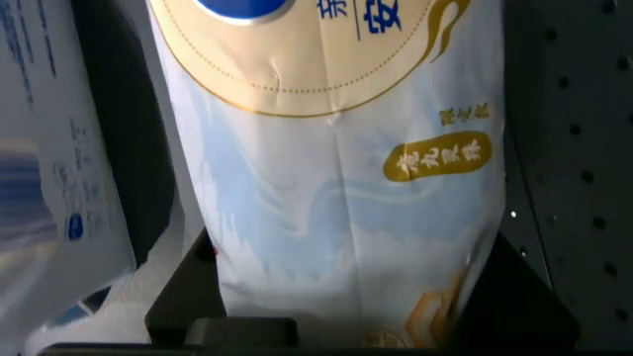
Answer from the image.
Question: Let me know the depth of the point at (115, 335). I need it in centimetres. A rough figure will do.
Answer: 18 cm

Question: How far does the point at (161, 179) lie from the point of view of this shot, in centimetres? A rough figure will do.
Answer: 19 cm

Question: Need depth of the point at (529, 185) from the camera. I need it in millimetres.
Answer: 185 mm

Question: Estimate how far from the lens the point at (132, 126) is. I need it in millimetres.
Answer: 188 mm

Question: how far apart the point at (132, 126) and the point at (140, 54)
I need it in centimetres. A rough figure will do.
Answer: 4 cm

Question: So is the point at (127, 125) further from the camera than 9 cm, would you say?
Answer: yep

